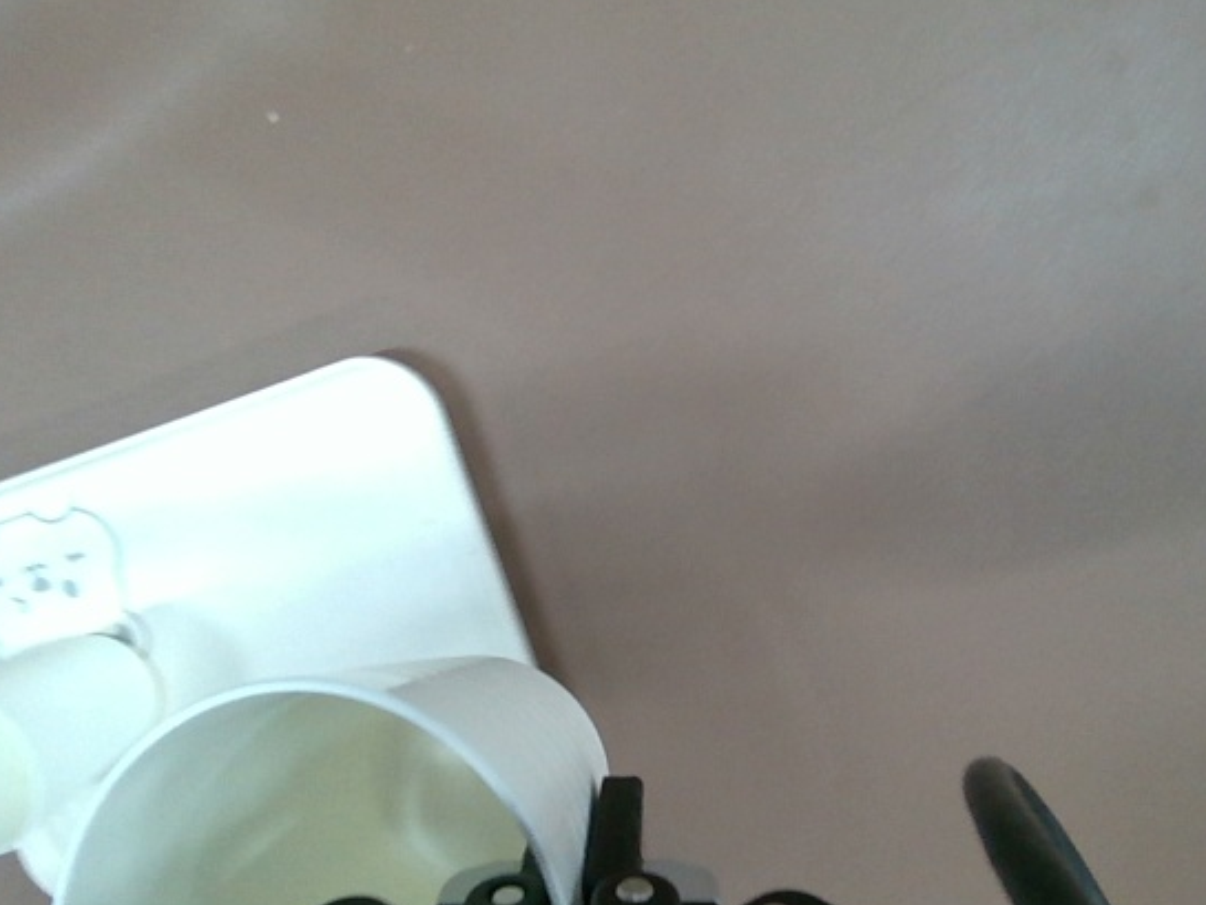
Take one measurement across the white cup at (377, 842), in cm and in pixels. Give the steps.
Physical size ~ 7.6 cm
Edges: (71, 851), (584, 837)
Size in the image = sqrt((584 - 71)**2 + (851 - 837)**2) = 513 px
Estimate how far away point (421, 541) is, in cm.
37.4
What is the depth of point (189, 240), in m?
0.363
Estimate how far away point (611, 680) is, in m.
0.376
